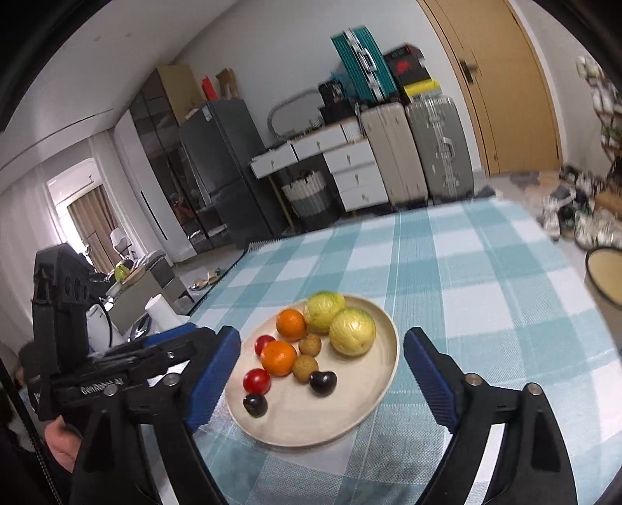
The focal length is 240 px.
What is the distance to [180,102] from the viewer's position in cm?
184.6

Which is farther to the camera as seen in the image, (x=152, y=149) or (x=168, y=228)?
(x=168, y=228)

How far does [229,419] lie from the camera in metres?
0.230

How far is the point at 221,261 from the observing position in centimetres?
253.2

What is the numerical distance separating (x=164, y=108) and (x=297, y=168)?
1887mm

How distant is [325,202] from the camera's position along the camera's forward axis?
6.290ft

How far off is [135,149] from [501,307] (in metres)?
4.068

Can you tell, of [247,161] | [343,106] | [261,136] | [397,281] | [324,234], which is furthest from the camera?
[261,136]

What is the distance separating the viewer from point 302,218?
80.19 inches

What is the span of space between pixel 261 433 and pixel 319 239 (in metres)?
0.451

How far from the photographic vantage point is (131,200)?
9.163 ft

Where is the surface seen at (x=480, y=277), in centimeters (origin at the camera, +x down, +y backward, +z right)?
(1.1, -26.8, 21.0)

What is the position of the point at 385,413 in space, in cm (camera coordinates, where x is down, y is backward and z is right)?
(13.1, -18.4, 5.7)

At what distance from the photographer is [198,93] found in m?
2.015

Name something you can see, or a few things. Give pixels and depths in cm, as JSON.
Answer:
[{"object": "dark plum", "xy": [322, 382], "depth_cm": 20.8}]

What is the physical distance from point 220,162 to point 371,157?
4.604 feet

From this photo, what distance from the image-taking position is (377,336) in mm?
252

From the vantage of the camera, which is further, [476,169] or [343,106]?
[476,169]
